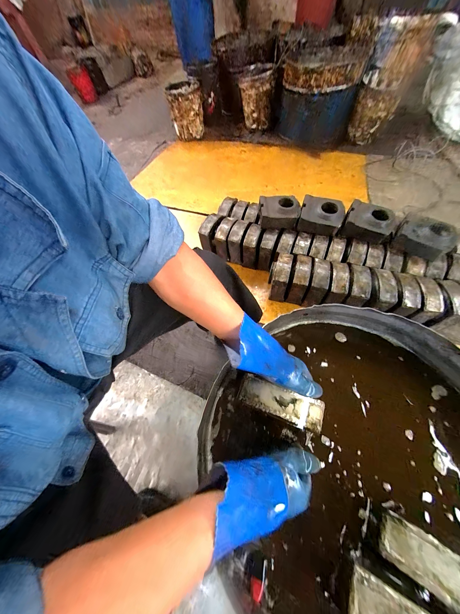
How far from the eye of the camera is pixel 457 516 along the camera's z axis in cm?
35.2

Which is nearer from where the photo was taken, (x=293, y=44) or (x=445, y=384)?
(x=445, y=384)

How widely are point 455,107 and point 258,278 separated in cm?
233.2

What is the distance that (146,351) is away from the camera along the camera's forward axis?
876 millimetres

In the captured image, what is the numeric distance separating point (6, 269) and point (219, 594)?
0.892 metres

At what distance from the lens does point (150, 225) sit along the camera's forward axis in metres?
0.275

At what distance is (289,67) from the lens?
141.0 cm

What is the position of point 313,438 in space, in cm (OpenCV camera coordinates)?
(17.6, 27.5, 41.6)

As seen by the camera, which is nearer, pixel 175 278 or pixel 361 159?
pixel 175 278

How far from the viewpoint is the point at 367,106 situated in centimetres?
148.8

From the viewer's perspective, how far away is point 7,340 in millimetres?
167

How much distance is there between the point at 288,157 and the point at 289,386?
192.9cm

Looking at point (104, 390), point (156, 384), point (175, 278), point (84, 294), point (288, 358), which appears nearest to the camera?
point (84, 294)

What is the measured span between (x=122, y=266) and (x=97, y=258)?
0.030 m

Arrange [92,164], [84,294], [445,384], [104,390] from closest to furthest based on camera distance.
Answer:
[92,164]
[84,294]
[104,390]
[445,384]

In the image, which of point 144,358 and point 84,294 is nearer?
point 84,294

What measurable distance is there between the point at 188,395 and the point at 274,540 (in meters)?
0.477

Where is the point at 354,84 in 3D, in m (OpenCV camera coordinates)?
(0.825, -1.469, 1.314)

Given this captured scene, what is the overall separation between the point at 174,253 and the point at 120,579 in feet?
1.122

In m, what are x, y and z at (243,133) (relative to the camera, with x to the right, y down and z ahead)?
(0.145, -1.851, 2.123)

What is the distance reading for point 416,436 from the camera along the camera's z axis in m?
0.410

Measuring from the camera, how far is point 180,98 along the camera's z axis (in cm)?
177.8

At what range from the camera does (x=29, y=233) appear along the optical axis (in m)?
0.156
